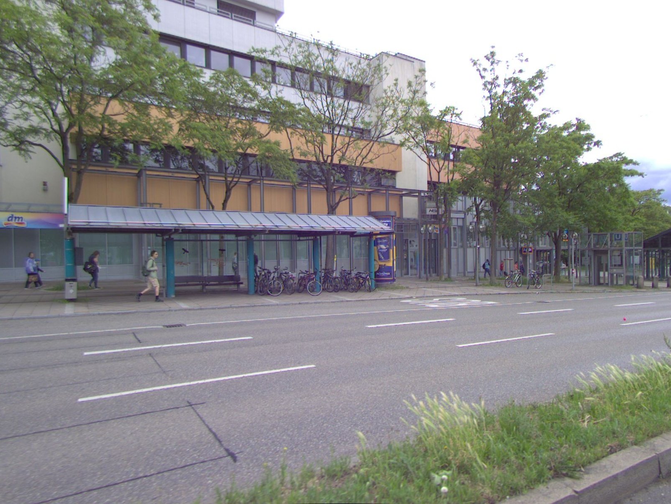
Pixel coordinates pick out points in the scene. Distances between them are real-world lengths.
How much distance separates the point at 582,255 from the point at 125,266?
1154 inches

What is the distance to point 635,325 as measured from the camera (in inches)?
379

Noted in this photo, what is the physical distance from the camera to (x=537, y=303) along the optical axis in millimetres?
15527

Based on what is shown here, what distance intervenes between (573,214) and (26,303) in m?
28.3

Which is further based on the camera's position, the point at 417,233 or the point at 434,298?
the point at 417,233

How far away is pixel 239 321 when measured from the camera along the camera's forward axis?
10835 mm

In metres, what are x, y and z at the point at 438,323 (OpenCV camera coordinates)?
(2.55, 1.70, 10.19)

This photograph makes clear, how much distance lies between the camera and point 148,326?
997 centimetres

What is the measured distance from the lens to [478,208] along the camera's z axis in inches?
1325

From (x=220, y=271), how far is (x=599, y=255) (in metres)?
24.4

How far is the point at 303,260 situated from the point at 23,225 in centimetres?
1640

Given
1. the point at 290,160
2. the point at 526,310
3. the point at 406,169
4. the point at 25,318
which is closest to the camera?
the point at 25,318

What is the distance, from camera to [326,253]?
1006 inches

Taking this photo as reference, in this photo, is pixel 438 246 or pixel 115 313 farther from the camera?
pixel 438 246

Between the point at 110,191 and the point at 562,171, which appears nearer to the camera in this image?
the point at 110,191

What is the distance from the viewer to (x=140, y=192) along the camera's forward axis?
80.8ft

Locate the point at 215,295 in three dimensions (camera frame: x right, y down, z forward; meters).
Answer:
(-4.71, 1.63, 16.37)

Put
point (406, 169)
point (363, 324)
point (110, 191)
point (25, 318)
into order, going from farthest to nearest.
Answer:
point (406, 169), point (110, 191), point (25, 318), point (363, 324)

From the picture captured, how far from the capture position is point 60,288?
17306 millimetres

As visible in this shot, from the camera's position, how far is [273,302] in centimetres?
1550

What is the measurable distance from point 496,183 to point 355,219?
39.1 ft

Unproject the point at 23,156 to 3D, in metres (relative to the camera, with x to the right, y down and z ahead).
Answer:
(-17.55, -5.13, 23.65)

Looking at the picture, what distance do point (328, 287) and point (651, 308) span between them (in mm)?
12831
